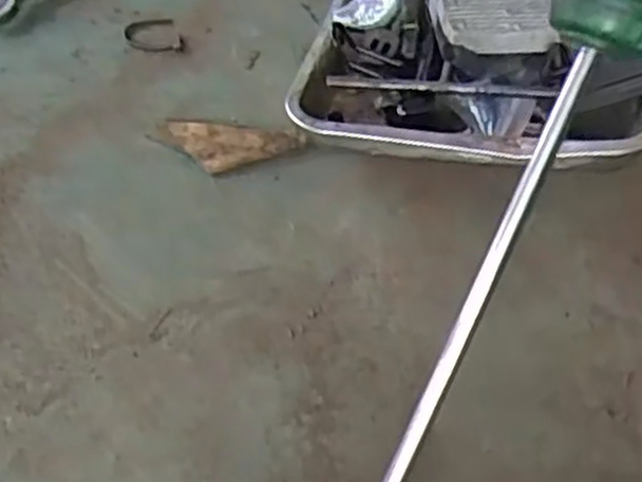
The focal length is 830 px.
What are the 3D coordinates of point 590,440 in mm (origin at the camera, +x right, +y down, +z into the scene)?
(178, 132, 547)

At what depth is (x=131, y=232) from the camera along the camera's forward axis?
2.201 feet

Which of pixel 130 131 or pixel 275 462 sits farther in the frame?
pixel 130 131

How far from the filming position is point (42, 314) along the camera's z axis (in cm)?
61.3

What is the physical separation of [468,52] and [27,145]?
1.278ft

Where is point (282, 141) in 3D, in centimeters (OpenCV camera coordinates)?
(-3.3, -8.6, 71.9)

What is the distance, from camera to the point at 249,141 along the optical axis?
0.720 m

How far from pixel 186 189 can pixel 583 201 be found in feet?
1.092

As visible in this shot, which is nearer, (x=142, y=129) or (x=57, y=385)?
(x=57, y=385)

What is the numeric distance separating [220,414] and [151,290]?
4.75 inches

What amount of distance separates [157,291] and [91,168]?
0.521 ft

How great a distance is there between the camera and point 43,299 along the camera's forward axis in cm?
62.2

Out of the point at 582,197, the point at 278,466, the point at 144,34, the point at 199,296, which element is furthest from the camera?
the point at 144,34

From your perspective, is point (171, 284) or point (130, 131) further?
point (130, 131)

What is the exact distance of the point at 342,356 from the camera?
23.26 inches

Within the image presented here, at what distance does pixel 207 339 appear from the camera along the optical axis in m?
0.595

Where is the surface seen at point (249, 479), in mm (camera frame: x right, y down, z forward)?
(-46, 152, 529)

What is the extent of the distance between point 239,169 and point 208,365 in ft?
0.638

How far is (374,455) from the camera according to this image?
53.7cm

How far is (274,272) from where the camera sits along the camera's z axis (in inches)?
25.19

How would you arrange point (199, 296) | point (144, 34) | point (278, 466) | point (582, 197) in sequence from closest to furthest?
point (278, 466) < point (199, 296) < point (582, 197) < point (144, 34)

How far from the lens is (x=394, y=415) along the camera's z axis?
1.834ft

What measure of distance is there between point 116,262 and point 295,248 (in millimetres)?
139
